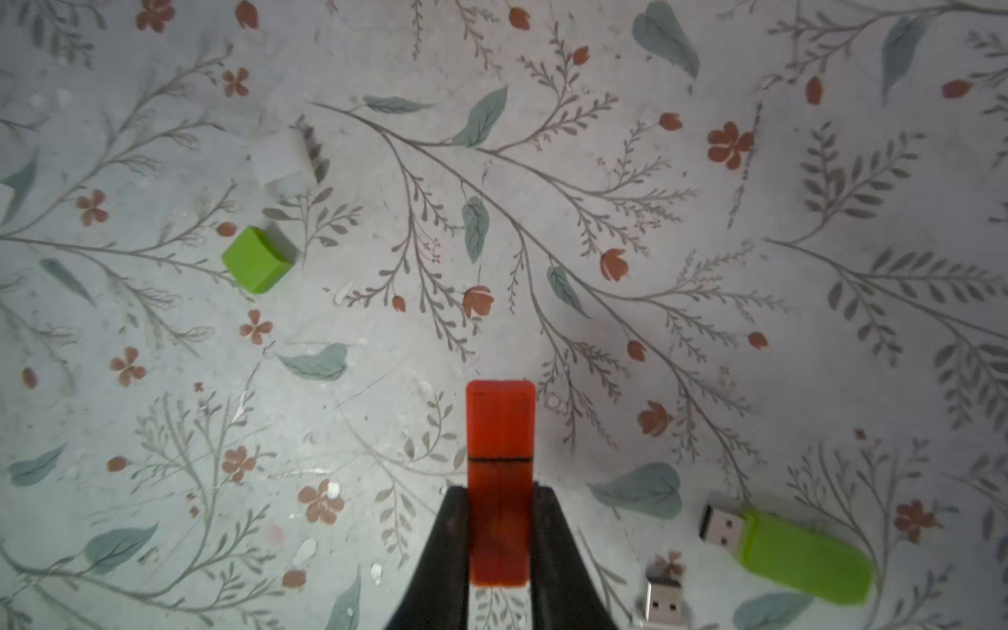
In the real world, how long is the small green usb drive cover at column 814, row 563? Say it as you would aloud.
two inches
